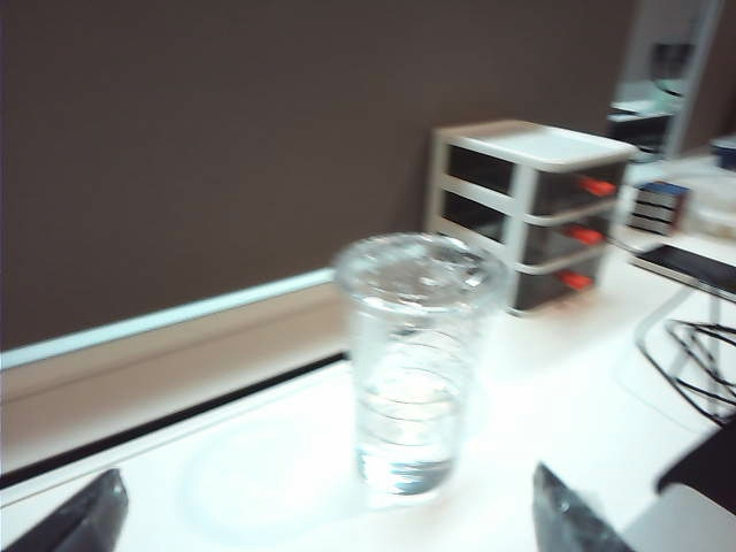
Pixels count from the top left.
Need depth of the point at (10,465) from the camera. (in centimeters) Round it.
34 cm
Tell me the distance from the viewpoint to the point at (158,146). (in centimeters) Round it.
42 cm
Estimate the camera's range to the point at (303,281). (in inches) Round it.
23 in
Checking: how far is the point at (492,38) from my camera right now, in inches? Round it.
22 in
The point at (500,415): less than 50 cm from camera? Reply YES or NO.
YES
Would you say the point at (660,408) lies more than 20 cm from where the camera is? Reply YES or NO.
YES
